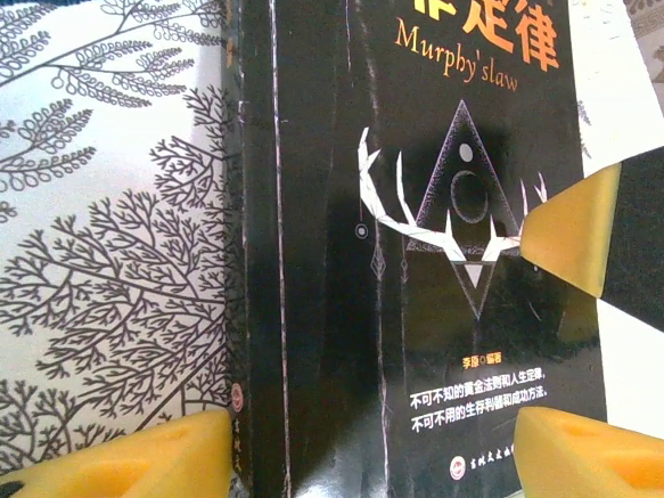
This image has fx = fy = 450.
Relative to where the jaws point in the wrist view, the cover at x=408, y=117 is 5.5 centimetres up.
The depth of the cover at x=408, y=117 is 12.6 centimetres.
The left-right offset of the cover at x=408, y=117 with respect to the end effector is 0.9 centimetres right.
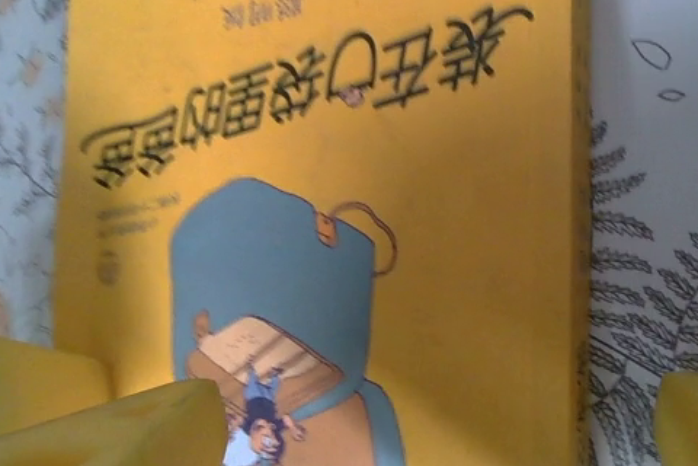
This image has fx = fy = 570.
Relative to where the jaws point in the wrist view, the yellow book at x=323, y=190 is 1.8 centimetres up.
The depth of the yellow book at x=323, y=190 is 12.4 centimetres.
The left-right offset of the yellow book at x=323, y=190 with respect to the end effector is 2.5 centimetres left.
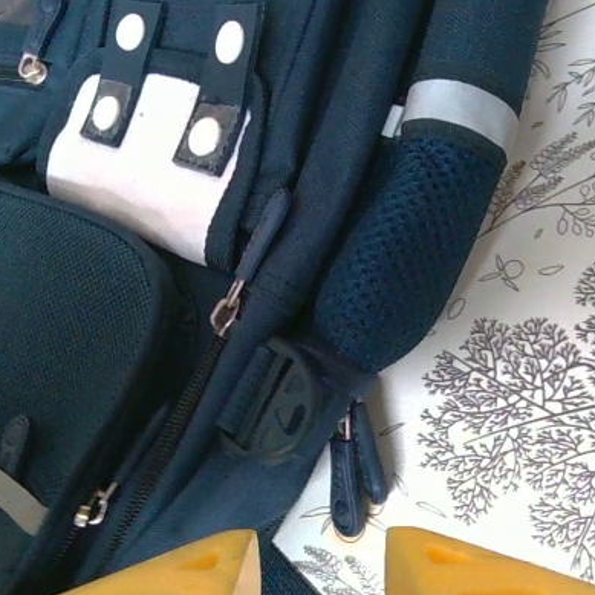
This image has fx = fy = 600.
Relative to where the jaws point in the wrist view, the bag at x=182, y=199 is 2.6 centimetres up.
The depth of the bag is 20.2 centimetres.
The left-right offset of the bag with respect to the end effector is 4.5 centimetres left.
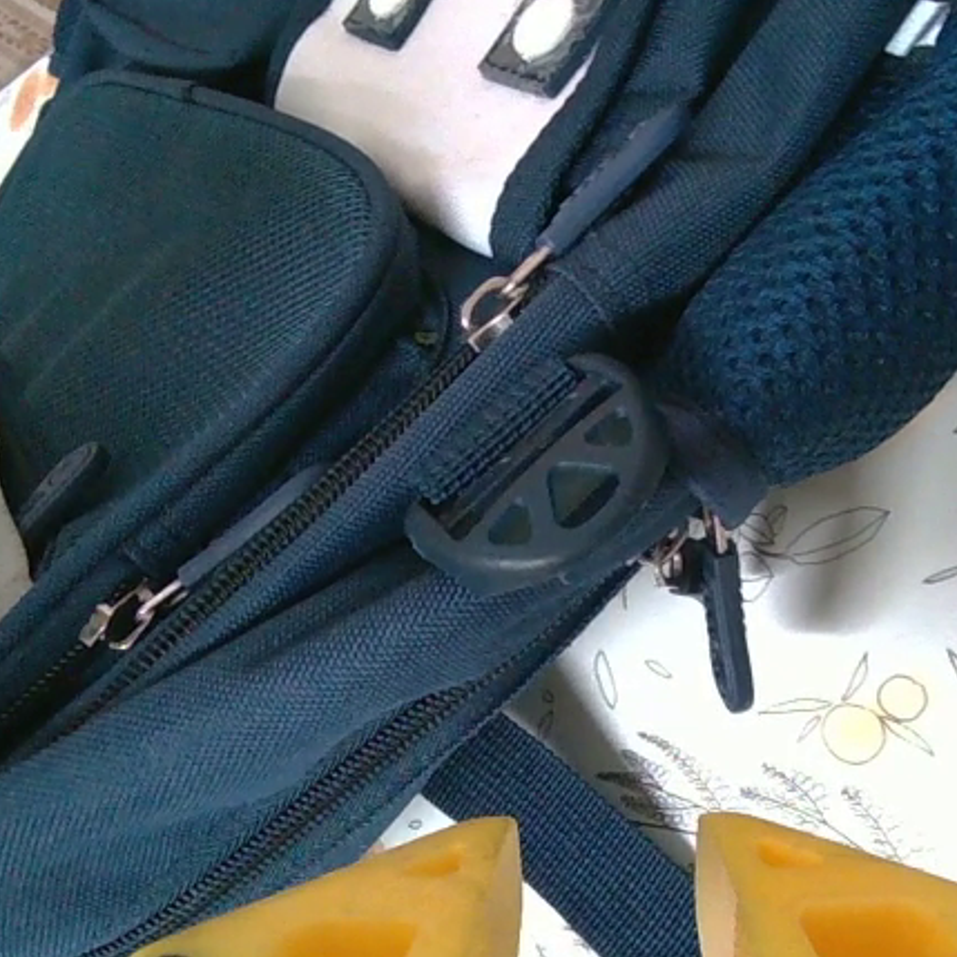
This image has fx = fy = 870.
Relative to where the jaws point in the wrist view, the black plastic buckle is 2.9 centimetres up.
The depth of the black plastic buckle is 10.8 centimetres.
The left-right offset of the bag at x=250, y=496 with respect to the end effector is 5.8 centimetres left.
